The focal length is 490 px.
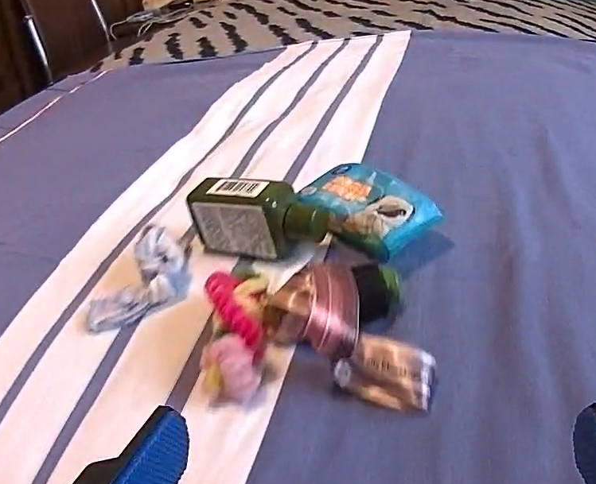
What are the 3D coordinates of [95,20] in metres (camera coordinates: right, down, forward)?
(-0.800, -0.849, 1.637)

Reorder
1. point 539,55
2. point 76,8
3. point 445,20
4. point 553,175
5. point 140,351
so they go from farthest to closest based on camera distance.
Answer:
point 76,8 → point 445,20 → point 539,55 → point 553,175 → point 140,351

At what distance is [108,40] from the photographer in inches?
64.37

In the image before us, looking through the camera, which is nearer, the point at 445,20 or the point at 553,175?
the point at 553,175

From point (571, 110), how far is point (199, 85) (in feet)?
1.555

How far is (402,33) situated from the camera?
711 millimetres

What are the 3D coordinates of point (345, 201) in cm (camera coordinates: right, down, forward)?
(2.7, -2.3, 27.8)

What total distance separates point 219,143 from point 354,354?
0.312 meters

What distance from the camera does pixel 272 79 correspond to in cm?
59.4

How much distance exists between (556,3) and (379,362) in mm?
1177

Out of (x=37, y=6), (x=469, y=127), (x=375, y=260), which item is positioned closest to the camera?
(x=375, y=260)

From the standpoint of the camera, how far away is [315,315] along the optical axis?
0.656ft

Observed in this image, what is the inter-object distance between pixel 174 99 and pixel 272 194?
1.363ft

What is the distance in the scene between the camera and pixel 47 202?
1.388ft

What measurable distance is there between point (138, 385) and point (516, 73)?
508 mm

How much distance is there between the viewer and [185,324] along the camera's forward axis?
0.823 ft

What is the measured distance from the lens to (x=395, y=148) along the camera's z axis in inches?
14.82

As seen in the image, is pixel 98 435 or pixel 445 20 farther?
pixel 445 20

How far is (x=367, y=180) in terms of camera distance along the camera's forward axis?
0.288 metres

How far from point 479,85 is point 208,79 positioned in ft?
1.236

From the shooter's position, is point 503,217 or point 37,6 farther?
point 37,6

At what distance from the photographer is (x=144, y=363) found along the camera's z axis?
0.763ft

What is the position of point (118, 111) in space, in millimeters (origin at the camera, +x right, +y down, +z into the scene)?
(-246, -177, 620)
